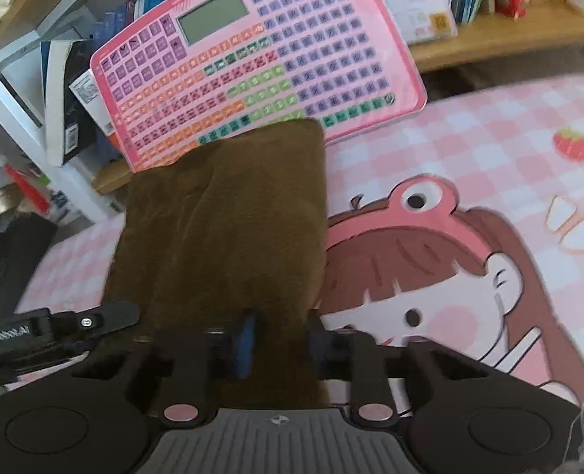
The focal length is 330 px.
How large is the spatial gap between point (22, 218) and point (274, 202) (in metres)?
0.61

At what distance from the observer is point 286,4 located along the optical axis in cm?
25.0

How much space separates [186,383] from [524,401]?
0.248 ft

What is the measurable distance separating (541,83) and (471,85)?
0.265ft

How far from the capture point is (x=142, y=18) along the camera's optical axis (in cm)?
26.7

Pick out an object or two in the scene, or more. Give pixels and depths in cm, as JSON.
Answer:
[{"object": "pink keyboard toy", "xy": [262, 63], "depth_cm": 27.5}]

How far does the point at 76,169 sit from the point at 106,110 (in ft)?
0.43

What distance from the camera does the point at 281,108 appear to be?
0.29 m

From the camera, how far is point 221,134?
0.31 m

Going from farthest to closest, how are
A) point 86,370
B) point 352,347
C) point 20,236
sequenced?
point 20,236
point 352,347
point 86,370

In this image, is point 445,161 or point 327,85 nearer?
point 445,161

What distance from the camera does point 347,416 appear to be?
0.06 metres

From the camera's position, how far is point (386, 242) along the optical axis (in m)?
0.20

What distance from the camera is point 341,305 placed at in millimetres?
188

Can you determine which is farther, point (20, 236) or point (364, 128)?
point (20, 236)

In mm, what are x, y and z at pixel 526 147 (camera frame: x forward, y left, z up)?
(197, -178, 67)

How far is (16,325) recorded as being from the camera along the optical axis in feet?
0.39

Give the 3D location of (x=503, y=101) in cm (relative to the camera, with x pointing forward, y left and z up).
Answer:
(23.8, -19.4, 12.3)
